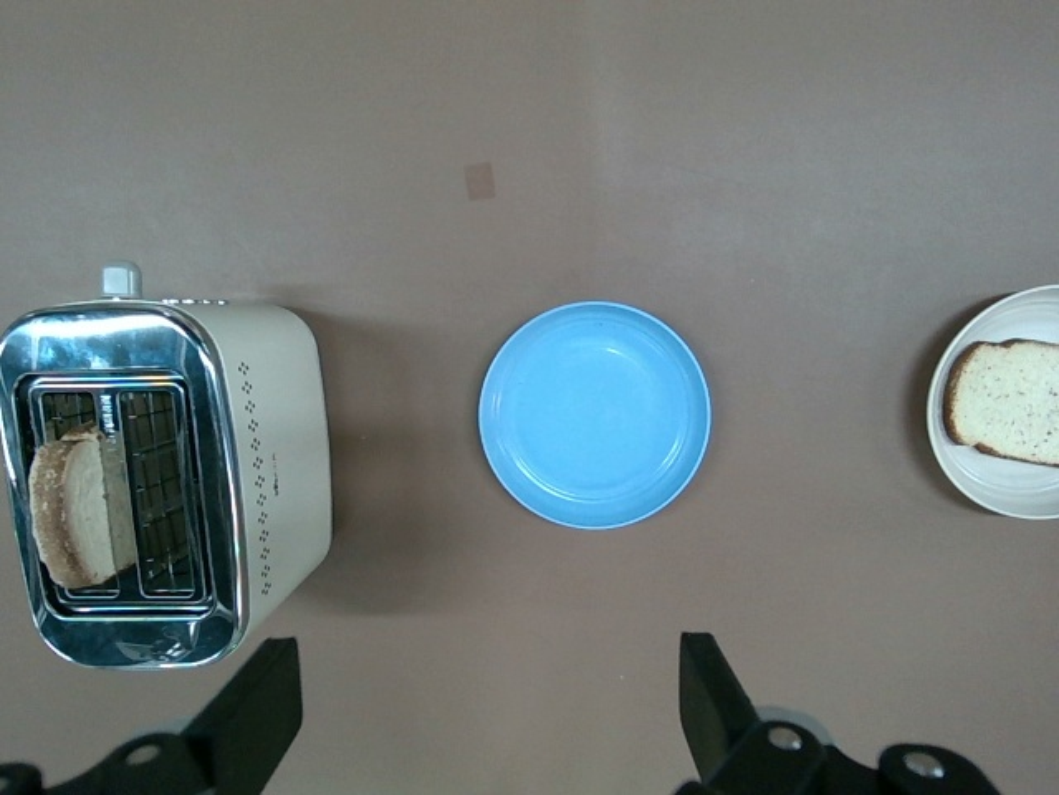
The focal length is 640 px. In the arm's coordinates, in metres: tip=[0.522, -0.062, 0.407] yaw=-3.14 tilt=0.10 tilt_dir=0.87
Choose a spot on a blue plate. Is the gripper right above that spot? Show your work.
Blue plate: at (593, 409)
Spot straight below the gripper: (552, 400)
Gap right in the picture ≈ 0.036 m
Gap up in the picture ≈ -0.010 m
Picture right, in the arm's axes = (cos(yaw), sin(yaw)) = (cos(-3.14), sin(-3.14)) = (-1.000, -0.002)
Picture up, in the arm's axes = (-sin(yaw), cos(yaw)) = (0.002, -1.000)
Move = gap right · picture right + gap up · picture up = 0.036 · (-1.000, -0.002) + (-0.010) · (0.002, -1.000) = (-0.036, 0.010) m
Goal = tip + move = (0.522, -0.062) + (-0.036, 0.010) = (0.486, -0.052) m
Distance to move = √((-0.036)² + 0.010²) = 0.037 m
Lined up (within 0.02 m)? 0.037 ≥ 0.02, so no
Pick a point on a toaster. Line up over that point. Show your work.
Toaster: at (196, 393)
Spot straight below the gripper: (552, 400)
Gap right in the picture ≈ -0.218 m
Gap up in the picture ≈ 0.033 m
Picture right, in the arm's axes = (cos(yaw), sin(yaw)) = (cos(-3.14), sin(-3.14)) = (-1.000, -0.002)
Picture up, in the arm's axes = (-sin(yaw), cos(yaw)) = (0.002, -1.000)
Move = gap right · picture right + gap up · picture up = -0.218 · (-1.000, -0.002) + 0.033 · (0.002, -1.000) = (0.218, -0.033) m
Goal = tip + move = (0.522, -0.062) + (0.218, -0.033) = (0.740, -0.095) m
Distance to move = √(0.218² + (-0.033)²) = 0.220 m
Lined up already (within 0.02 m)? 0.220 ≥ 0.02, so no
